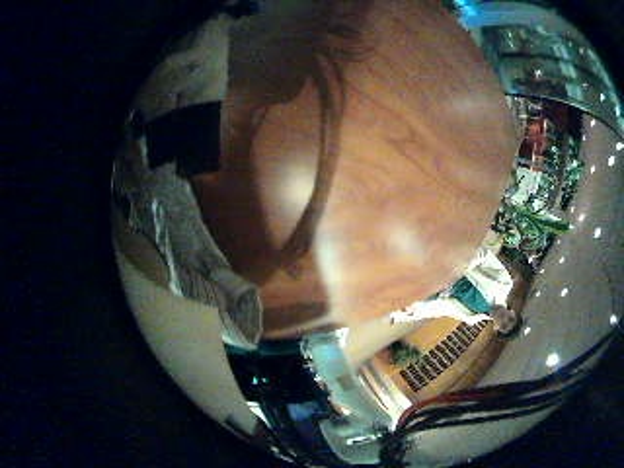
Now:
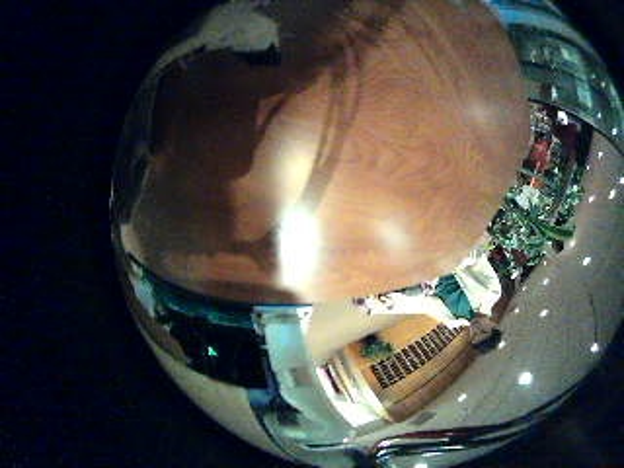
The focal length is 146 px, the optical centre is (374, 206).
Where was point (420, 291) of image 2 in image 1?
[435, 295]
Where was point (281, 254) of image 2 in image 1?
[334, 304]
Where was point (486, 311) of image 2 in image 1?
[501, 302]
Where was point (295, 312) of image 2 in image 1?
[334, 334]
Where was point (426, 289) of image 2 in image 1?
[441, 293]
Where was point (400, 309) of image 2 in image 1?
[420, 314]
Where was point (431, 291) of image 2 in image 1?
[447, 293]
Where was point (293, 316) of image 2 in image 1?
[333, 337]
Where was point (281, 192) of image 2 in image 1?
[334, 275]
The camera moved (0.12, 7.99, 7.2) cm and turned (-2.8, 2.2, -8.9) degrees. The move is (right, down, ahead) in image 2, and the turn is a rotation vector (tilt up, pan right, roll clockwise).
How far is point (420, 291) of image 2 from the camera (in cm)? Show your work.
In image 1: (435, 295)
Lens distortion: too large to triangulate
Depth ≈ 74.2 cm
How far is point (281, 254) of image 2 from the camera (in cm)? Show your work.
In image 1: (334, 304)
Lens distortion: too large to triangulate
Depth ≈ 12.3 cm
